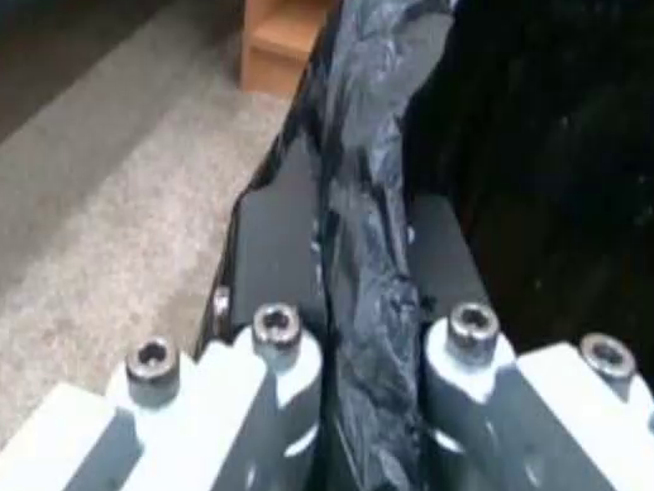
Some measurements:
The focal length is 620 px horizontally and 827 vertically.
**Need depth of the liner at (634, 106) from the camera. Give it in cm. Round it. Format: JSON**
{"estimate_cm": 20}

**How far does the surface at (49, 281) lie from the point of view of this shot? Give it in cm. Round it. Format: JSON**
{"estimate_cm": 60}

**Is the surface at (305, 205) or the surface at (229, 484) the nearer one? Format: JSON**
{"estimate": "surface at (229, 484)"}

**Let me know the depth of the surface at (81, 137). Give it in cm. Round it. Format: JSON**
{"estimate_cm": 77}

